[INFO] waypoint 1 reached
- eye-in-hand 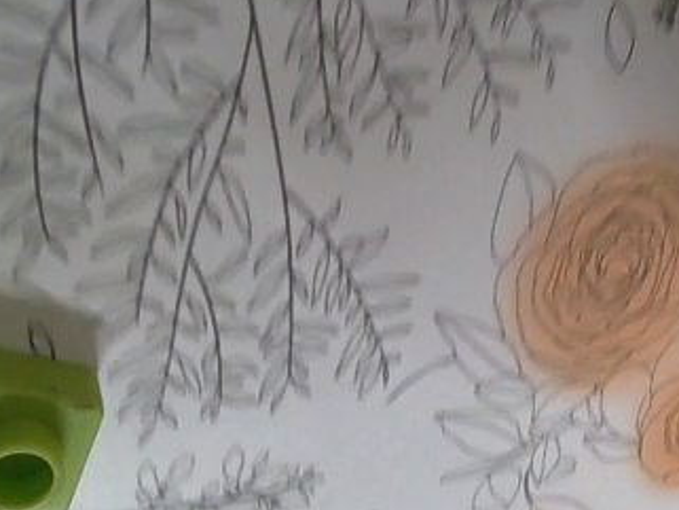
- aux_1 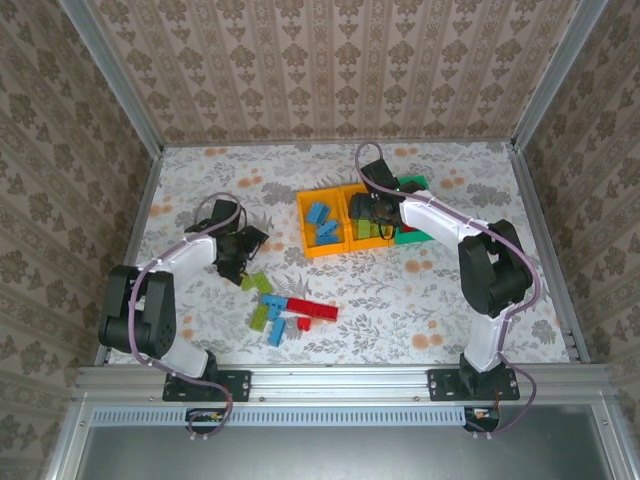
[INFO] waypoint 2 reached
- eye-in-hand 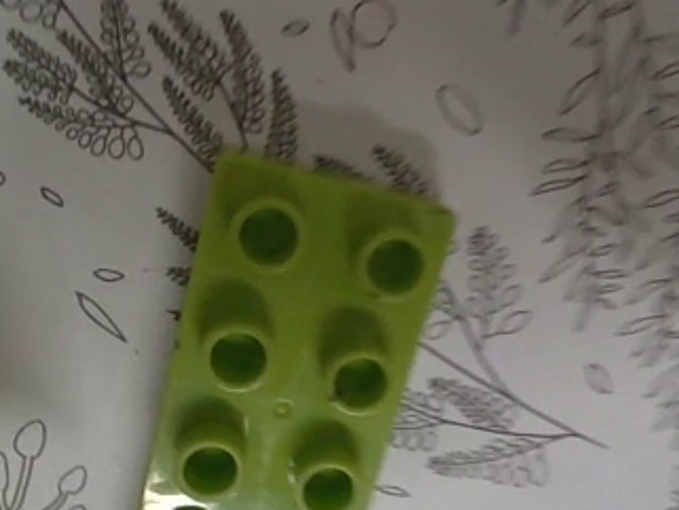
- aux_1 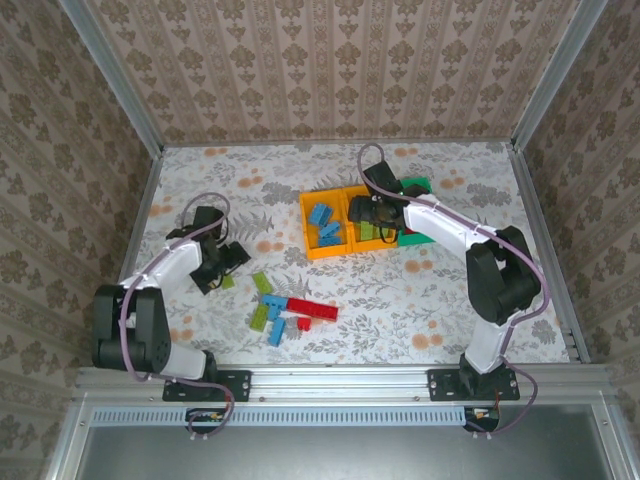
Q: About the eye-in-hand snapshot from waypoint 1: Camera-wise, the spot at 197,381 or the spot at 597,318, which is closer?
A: spot at 197,381
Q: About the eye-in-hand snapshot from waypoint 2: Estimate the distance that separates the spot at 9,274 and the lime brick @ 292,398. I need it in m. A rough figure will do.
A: 0.04
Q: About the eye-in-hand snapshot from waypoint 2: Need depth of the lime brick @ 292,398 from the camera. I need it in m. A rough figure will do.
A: 0.11
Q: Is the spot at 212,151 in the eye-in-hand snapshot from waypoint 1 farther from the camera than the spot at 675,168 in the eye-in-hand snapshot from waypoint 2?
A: No
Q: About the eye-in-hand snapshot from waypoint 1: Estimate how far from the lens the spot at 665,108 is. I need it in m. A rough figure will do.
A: 0.12
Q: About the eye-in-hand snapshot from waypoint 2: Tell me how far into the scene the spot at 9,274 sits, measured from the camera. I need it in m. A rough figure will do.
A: 0.11
